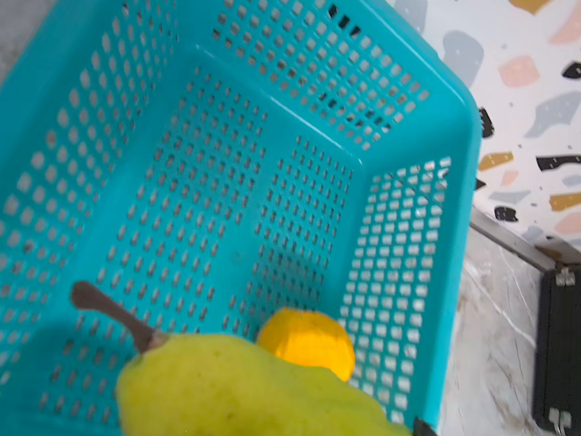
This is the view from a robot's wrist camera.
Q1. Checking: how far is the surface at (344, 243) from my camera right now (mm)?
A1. 309 mm

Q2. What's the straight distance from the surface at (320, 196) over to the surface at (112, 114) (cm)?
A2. 17.3 cm

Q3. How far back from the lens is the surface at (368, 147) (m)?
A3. 0.324 m

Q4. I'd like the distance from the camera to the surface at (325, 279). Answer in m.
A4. 0.294 m

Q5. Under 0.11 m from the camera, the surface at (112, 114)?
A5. no

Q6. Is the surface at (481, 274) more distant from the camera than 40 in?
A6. no

